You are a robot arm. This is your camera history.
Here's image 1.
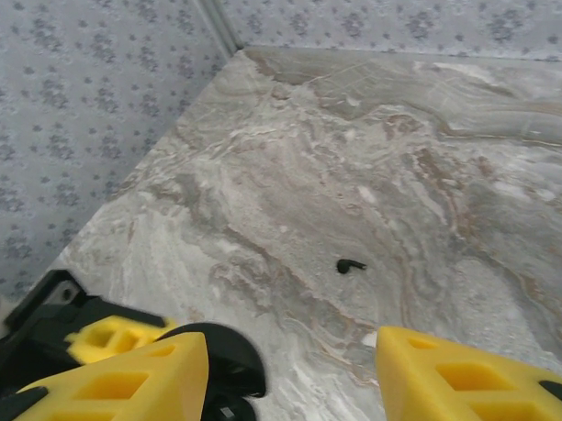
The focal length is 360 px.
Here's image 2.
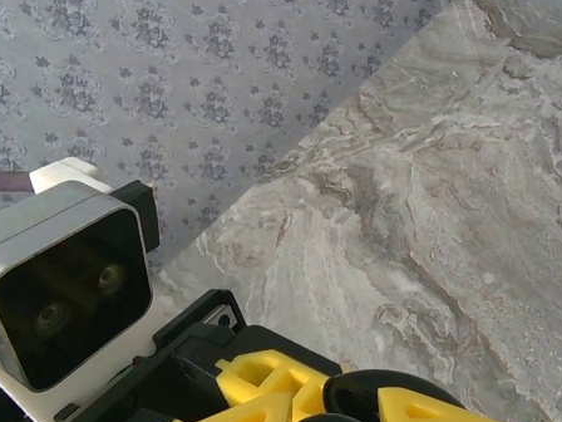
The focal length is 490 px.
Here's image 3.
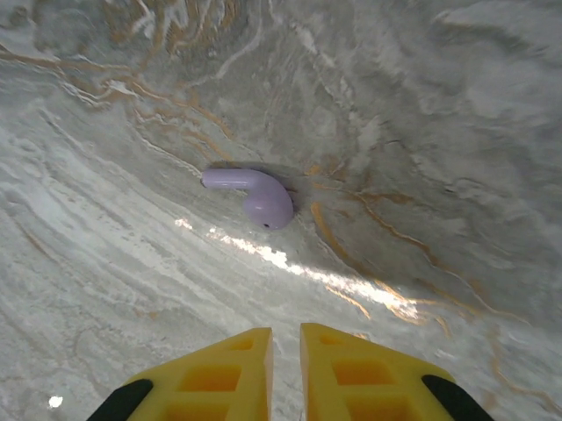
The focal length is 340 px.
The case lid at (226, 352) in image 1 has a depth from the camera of 0.131 m.
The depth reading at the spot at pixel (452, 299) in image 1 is 0.344 m.
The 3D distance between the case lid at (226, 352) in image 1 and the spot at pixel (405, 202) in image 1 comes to 0.342 m.
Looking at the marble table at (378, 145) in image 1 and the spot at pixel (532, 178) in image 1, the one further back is the marble table at (378, 145) in image 1.
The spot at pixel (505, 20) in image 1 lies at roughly 0.469 m from the camera.
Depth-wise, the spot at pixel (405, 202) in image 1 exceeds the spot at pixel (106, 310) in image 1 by 0.259 m.
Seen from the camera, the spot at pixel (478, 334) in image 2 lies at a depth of 0.401 m.
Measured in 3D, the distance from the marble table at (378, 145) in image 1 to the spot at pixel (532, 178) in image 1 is 0.183 m.
